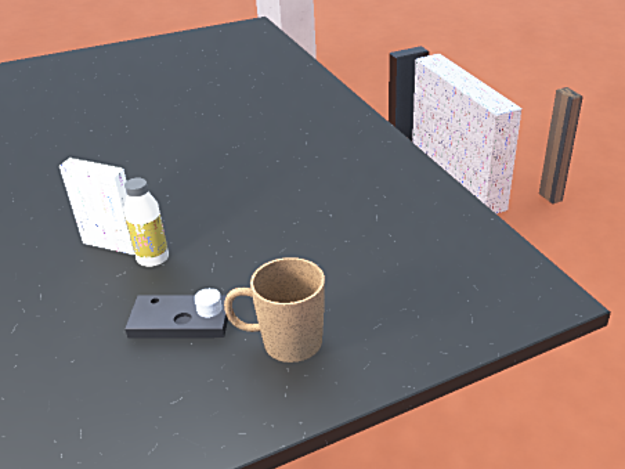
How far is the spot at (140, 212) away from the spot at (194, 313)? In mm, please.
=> ~172 mm
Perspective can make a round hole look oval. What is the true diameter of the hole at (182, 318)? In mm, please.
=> ~24 mm
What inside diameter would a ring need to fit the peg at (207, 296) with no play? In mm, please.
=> ~33 mm
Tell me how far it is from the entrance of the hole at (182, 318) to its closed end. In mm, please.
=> ~7 mm
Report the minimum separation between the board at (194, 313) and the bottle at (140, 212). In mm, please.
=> ~87 mm
